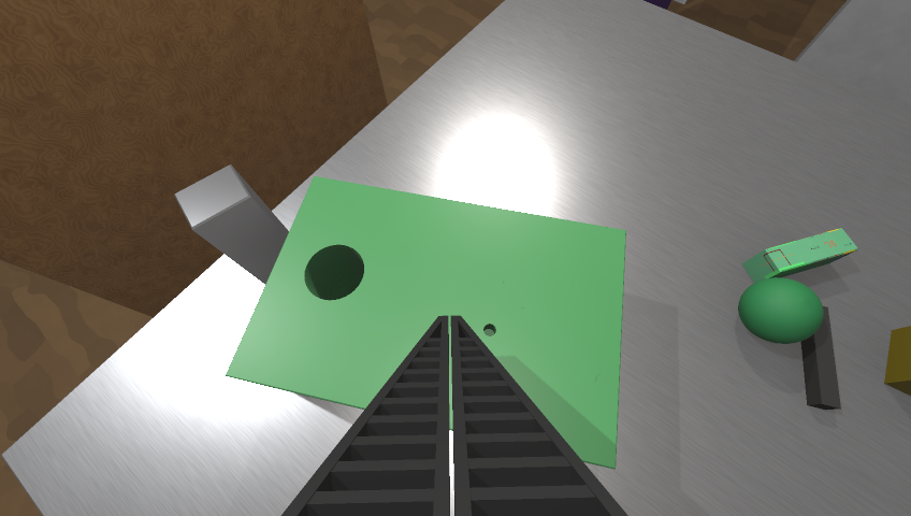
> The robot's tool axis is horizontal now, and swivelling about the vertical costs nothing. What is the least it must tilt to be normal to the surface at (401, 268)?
90 deg
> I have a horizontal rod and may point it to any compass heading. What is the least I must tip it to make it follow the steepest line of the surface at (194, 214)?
0 deg
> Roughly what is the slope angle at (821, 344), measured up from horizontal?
1 deg
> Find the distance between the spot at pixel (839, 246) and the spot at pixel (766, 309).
7.8 cm
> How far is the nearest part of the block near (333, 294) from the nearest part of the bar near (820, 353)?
13.5 cm
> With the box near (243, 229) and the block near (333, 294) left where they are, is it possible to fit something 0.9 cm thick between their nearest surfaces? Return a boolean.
true
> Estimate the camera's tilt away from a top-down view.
24 deg
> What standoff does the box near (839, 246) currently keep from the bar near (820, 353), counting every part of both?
2.2 cm
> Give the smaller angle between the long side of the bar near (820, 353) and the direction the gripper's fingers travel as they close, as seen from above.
74 deg
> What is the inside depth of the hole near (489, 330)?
1.0 cm
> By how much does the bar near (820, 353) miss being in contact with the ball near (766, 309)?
0.8 cm
